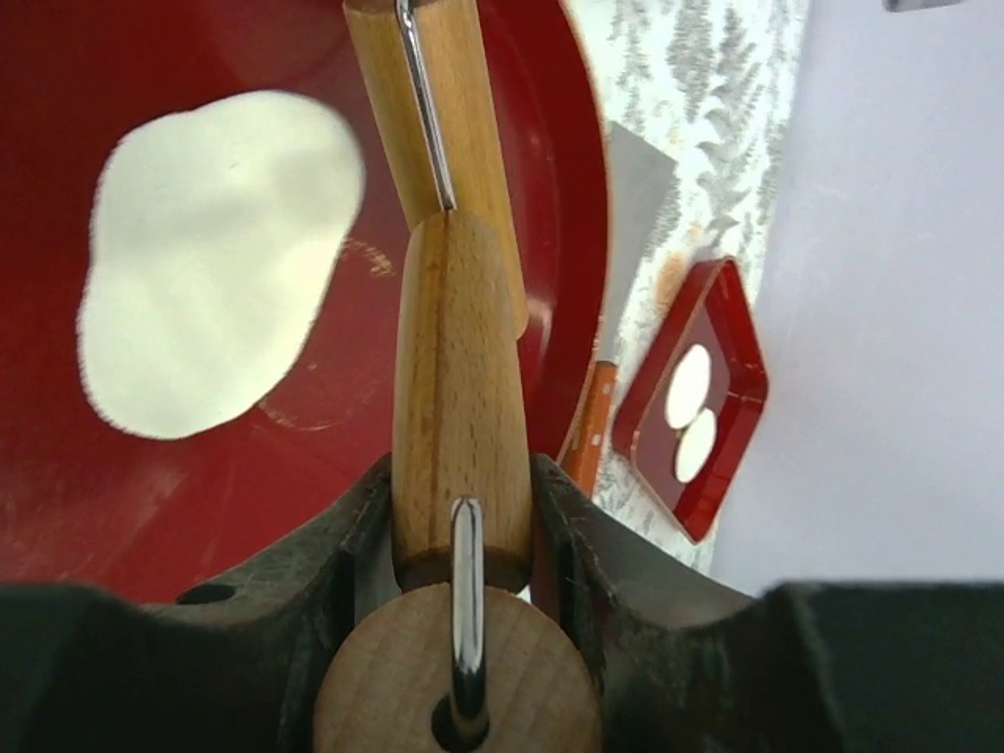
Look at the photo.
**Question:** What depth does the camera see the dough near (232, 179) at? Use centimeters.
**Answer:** 20.1 cm

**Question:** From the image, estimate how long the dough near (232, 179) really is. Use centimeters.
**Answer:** 11.0 cm

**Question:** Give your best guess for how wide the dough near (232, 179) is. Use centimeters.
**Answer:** 7.6 cm

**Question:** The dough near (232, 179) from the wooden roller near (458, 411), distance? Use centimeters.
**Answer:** 12.0 cm

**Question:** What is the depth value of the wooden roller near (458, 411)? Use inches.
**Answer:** 5.0 in

